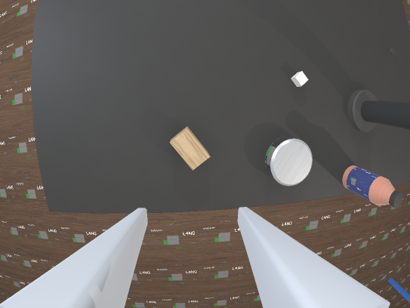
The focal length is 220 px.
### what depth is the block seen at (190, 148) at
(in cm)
approximately 33.5 centimetres

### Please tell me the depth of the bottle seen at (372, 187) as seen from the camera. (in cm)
approximately 32.8 centimetres

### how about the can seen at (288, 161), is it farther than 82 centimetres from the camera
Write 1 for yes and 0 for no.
0

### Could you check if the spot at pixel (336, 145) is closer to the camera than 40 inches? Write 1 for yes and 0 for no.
1

